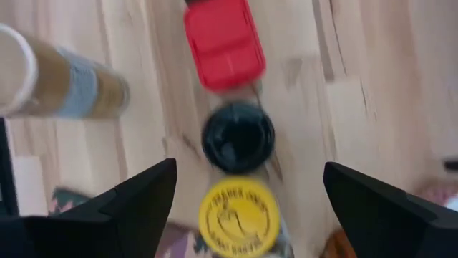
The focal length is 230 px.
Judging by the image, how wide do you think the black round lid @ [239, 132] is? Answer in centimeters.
4

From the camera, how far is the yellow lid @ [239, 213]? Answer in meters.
0.13

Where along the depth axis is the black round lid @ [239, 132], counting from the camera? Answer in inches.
5

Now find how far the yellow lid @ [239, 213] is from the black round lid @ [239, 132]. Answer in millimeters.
47

